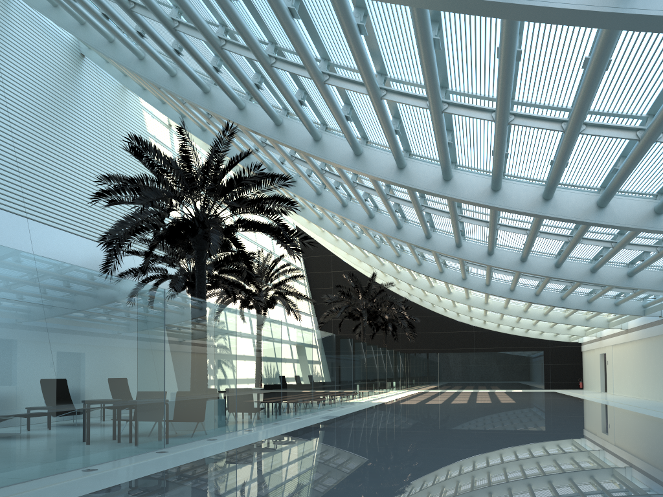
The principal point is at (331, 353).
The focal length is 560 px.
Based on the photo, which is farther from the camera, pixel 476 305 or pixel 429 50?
pixel 476 305

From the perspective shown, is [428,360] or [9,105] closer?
[9,105]

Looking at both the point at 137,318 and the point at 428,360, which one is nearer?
the point at 137,318

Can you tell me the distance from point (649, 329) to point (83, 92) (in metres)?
23.7

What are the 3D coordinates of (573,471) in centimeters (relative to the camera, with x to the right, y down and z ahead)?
(303, 148, 708)

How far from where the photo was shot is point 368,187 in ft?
48.0

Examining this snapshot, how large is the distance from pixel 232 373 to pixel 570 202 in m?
7.40

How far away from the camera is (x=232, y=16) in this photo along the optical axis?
767 cm

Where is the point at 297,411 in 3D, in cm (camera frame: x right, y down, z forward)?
(-97, 166, 1604)

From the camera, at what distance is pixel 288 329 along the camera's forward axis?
50.6 feet

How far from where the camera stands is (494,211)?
1222 cm

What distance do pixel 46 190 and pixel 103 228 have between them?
253cm

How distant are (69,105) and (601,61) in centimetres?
1851

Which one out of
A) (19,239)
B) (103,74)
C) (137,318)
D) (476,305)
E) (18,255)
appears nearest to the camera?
(18,255)

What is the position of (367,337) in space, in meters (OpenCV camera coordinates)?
(2.73, -1.22, 42.87)

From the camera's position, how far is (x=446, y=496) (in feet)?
18.8

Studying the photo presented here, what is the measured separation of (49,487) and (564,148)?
8.10 metres

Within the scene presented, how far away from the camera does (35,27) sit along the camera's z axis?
60.4 ft

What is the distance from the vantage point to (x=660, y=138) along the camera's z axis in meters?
7.47

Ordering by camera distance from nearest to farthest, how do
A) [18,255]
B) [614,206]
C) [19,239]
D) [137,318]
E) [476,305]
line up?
1. [18,255]
2. [137,318]
3. [614,206]
4. [19,239]
5. [476,305]

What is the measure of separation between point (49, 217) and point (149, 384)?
10.7 m

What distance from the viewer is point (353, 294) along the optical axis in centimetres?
3096

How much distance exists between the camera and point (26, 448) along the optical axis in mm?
6471
